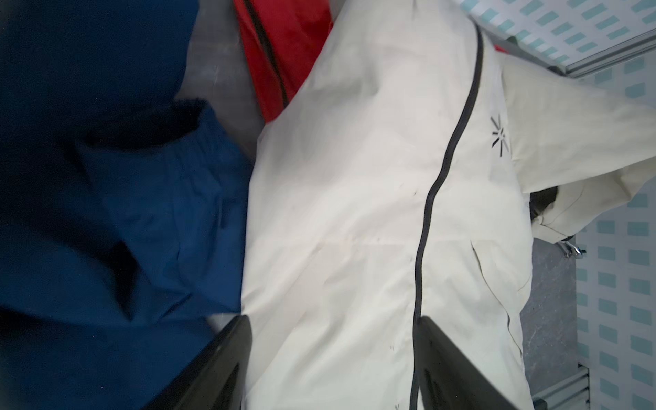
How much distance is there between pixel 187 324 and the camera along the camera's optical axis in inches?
8.29

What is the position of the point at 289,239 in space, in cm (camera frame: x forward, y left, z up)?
(20.8, 3.4, -2.9)

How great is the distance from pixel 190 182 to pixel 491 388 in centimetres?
20.1

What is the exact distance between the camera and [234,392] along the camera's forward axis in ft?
0.293

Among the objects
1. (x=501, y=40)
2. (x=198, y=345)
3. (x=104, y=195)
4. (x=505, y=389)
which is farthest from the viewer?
(x=501, y=40)

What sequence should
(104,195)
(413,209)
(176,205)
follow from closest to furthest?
(104,195) → (176,205) → (413,209)

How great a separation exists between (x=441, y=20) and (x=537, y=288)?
58.0 centimetres

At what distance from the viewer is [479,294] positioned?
338mm

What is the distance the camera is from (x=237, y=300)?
220 millimetres

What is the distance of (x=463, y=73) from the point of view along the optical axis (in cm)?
21.4

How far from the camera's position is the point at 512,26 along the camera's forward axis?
1.632 feet

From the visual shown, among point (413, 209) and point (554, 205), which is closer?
point (413, 209)

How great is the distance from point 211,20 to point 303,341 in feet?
1.115

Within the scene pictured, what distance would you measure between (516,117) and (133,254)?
0.501 m

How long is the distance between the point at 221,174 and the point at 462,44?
0.792 feet

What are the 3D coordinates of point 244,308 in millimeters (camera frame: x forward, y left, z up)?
(218, 78, -90)

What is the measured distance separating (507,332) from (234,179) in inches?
17.96

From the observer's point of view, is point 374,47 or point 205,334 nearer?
point 374,47

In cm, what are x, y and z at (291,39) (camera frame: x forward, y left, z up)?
(25.7, 4.1, 17.5)

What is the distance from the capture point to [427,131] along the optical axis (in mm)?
216

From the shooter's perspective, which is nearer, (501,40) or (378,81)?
(378,81)

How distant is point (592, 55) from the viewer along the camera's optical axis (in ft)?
1.870

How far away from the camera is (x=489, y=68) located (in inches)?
9.55
